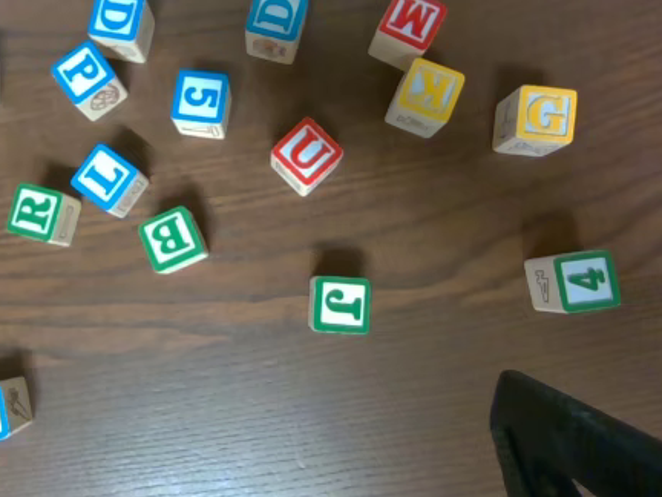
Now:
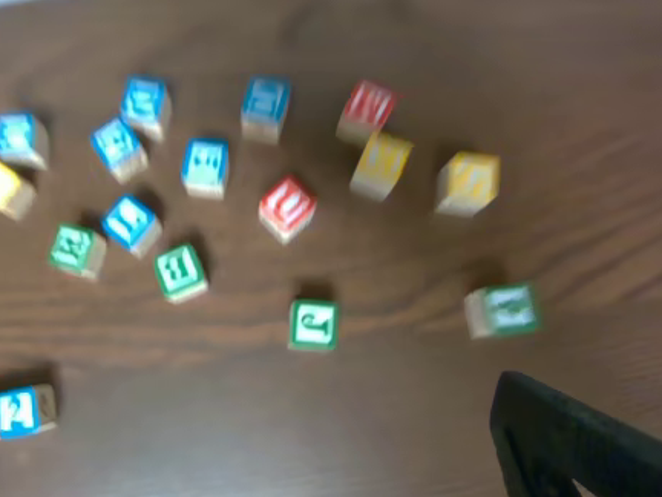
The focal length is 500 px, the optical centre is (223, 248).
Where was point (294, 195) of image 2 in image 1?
[315, 142]
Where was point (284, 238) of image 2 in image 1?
[301, 195]
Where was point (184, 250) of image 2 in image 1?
[177, 216]
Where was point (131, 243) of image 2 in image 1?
[109, 202]
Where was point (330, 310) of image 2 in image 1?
[361, 288]
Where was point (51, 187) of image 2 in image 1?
[6, 135]
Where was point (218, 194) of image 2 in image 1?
[217, 139]
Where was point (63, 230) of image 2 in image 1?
[24, 192]
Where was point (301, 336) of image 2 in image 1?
[326, 319]
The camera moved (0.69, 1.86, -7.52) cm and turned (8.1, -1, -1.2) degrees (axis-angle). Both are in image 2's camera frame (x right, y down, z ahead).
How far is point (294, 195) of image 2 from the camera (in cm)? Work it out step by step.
Match in image 1: (315, 142)
Lens distortion: small
Corrected for the turn = (315, 142) rotated by (-8.1, 1, 1.2) degrees = (324, 216)
Shift in x = 324 − 294 = 30 px
Pixels from centre = 324 − 223 = 101 px
Depth = (focal length × move right − pixels from centre × move ahead) ÷ shift = (500 × 0.69 − 101 × (-7.52)) ÷ 30 = (345 − (-759.52)) ÷ 30 = 1104.52 ÷ 30 = 36.8 cm
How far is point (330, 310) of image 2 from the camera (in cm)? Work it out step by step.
Match in image 1: (361, 288)
Lens distortion: small
Corrected for the turn = (361, 288) rotated by (-8.1, 1, 1.2) degrees = (372, 364)
Shift in y = 364 − 310 = 54 px
Pixels from centre = 364 − 248 = 116 px
Depth = (focal length × move down − pixels from centre × move ahead) ÷ shift = (500 × 1.86 − 116 × (-7.52)) ÷ 54 = (930 − (-872.32)) ÷ 54 = 1802.32 ÷ 54 = 33.4 cm
